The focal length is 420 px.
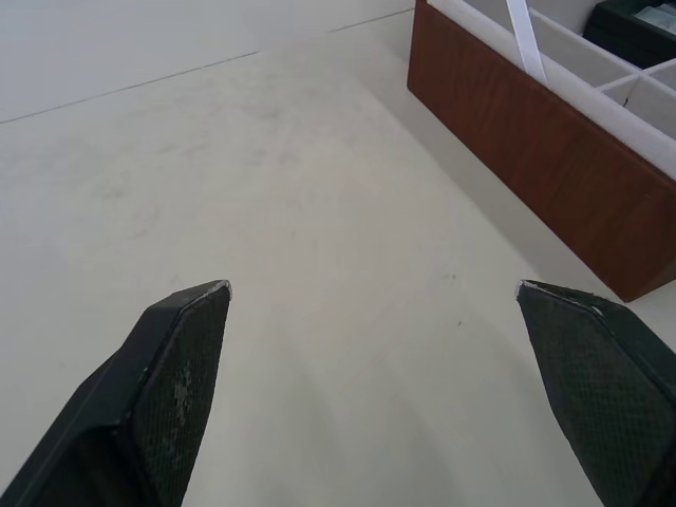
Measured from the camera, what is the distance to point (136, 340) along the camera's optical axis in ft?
0.22

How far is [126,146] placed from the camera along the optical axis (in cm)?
23.0

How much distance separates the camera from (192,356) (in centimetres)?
7.5

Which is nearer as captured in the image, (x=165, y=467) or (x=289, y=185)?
(x=165, y=467)

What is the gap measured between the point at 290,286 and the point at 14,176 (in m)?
0.17

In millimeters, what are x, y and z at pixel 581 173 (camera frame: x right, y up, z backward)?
(93, 30, -157)

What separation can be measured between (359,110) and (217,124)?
84 mm

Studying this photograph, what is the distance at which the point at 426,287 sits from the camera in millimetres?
167

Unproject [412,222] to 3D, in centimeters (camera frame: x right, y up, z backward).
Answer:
(3.4, 1.4, -19.1)

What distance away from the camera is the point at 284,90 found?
0.26m

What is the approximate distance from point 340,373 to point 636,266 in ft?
0.37

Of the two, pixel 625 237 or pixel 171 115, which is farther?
pixel 171 115

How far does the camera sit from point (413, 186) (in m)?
0.20

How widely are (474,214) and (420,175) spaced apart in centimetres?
3.5

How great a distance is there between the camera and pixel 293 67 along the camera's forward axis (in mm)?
276

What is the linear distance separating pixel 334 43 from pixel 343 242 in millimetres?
180

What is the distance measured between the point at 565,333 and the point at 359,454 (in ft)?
0.25

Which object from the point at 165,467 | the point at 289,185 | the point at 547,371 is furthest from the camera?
the point at 289,185

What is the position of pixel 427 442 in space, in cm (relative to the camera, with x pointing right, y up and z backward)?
(2.7, -5.9, -12.8)

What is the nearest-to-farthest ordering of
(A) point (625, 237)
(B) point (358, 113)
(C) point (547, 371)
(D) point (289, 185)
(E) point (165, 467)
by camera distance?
(E) point (165, 467)
(C) point (547, 371)
(A) point (625, 237)
(D) point (289, 185)
(B) point (358, 113)

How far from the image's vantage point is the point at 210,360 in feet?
0.28

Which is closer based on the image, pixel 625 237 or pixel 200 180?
pixel 625 237

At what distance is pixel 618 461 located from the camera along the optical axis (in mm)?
66
